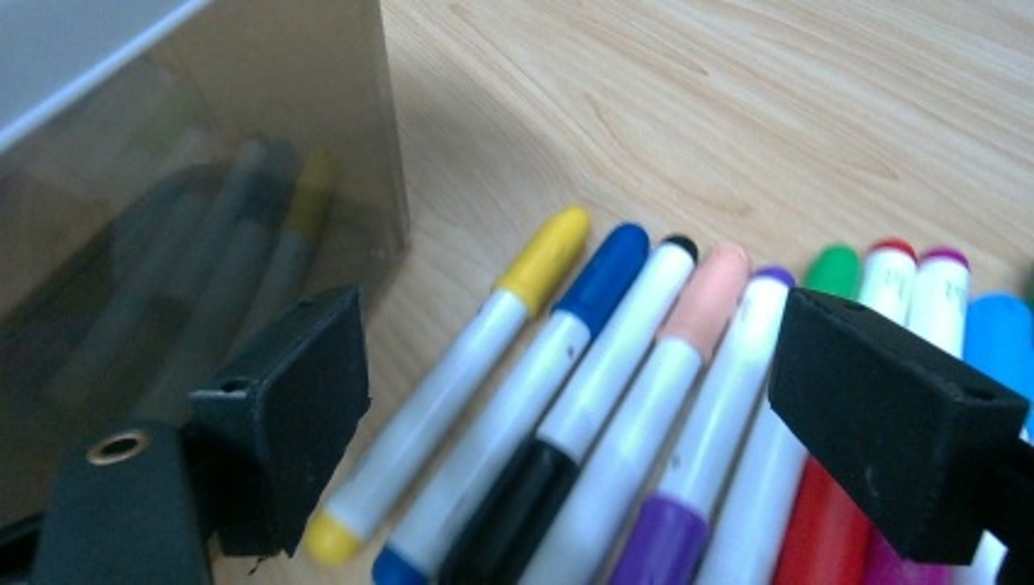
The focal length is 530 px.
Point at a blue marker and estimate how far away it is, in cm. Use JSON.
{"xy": [440, 513], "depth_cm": 13.4}
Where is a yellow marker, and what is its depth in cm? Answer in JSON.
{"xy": [364, 498], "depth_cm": 13.7}
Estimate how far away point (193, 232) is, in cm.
11.2
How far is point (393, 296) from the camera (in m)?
0.190
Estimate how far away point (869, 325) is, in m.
0.074
